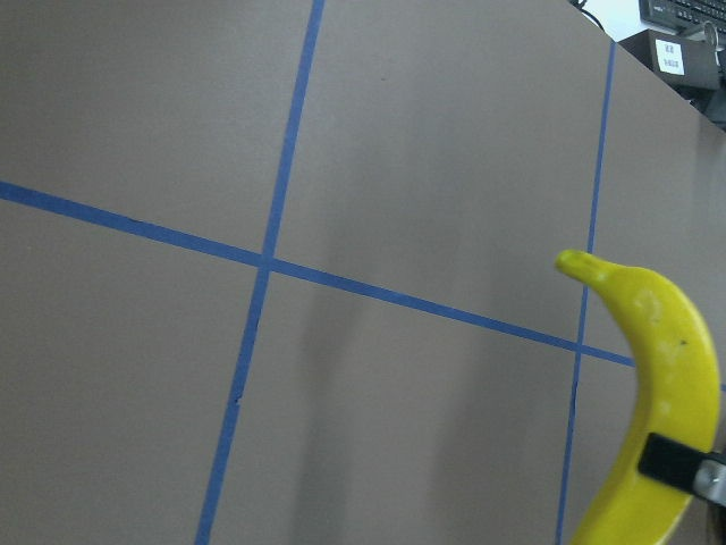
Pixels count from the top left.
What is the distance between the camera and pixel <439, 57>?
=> It's 0.50m away.
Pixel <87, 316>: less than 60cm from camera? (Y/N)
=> Y
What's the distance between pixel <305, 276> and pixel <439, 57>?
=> Best guess: 0.26m.
